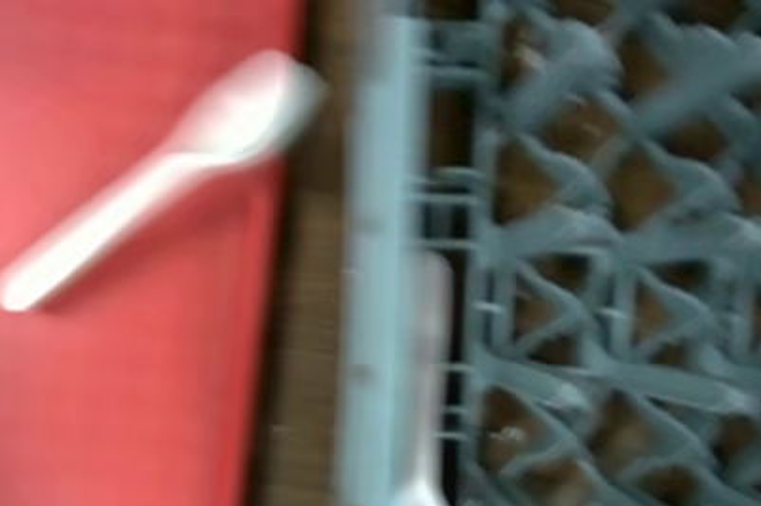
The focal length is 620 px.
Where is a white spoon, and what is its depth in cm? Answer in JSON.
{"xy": [243, 122], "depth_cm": 26.9}
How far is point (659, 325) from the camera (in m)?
0.262
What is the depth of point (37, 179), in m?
0.273
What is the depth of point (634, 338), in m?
0.264
